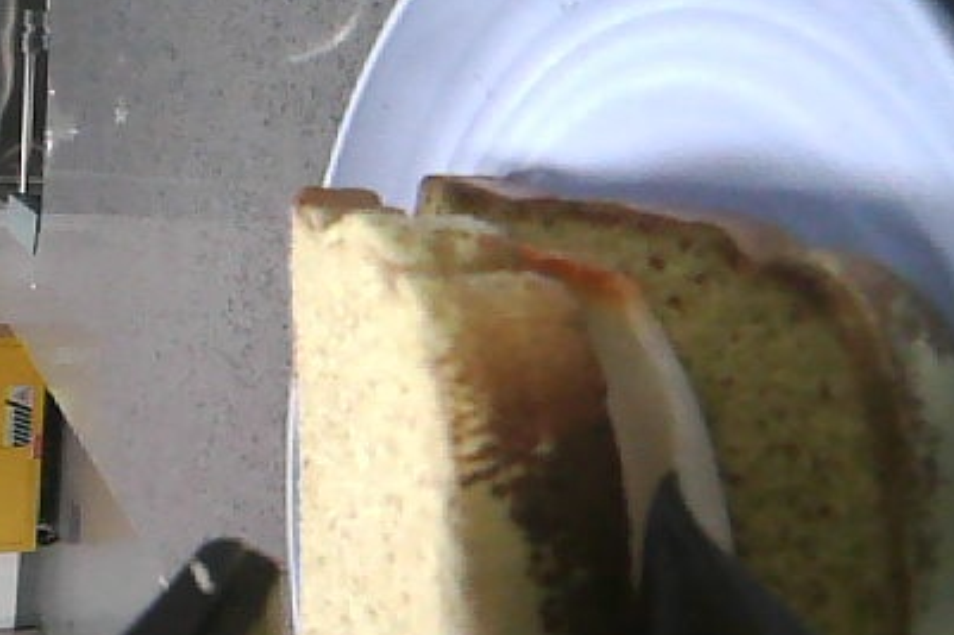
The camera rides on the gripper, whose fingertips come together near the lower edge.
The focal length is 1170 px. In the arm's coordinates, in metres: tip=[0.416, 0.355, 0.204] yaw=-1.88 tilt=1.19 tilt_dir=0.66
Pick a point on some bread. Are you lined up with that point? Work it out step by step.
Bread: pixel (833, 388)
Spot straight below the gripper: (463, 621)
Offset right in the image ≈ -0.002 m
Offset up in the image ≈ 0.025 m
Image right, in the arm's axes = (cos(yaw), sin(yaw)) = (cos(-1.88), sin(-1.88)) = (-0.304, -0.953)
Image up, in the arm's axes = (-sin(yaw), cos(yaw)) = (0.953, -0.304)
Move = offset right × image right + offset up × image up = -0.002 × (-0.304, -0.953) + 0.025 × (0.953, -0.304) = (0.024, -0.006) m
New position = tip + move = (0.416, 0.355) + (0.024, -0.006) = (0.440, 0.349) m
Distance to move = √(0.024² + (-0.006)²) = 0.025 m
Lined up (within 0.02 m)? 0.025 ≥ 0.02, so no
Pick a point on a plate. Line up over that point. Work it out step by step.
Plate: pixel (655, 24)
Spot straight below the gripper: (463, 621)
Offset right in the image ≈ -0.049 m, ignoring height (the point only appears right of the landing spot because of the viewpoint)
Offset up in the image ≈ 0.094 m
Image right, in the arm's axes = (cos(yaw), sin(yaw)) = (cos(-1.88), sin(-1.88)) = (-0.304, -0.953)
Image up, in the arm's axes = (-sin(yaw), cos(yaw)) = (0.953, -0.304)
Move = offset right × image right + offset up × image up = -0.049 × (-0.304, -0.953) + 0.094 × (0.953, -0.304) = (0.104, 0.018) m
New position = tip + move = (0.416, 0.355) + (0.104, 0.018) = (0.520, 0.373) m
Distance to move = √(0.104² + 0.018²) = 0.106 m
Lined up already (within 0.02 m)? 0.106 ≥ 0.02, so no
